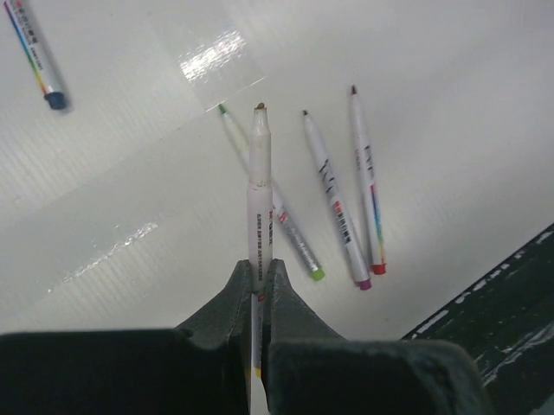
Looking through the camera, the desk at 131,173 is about twenty-two centimetres away.
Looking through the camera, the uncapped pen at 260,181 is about thirteen centimetres away.
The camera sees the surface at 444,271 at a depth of twenty-five centimetres.
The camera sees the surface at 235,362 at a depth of six centimetres.
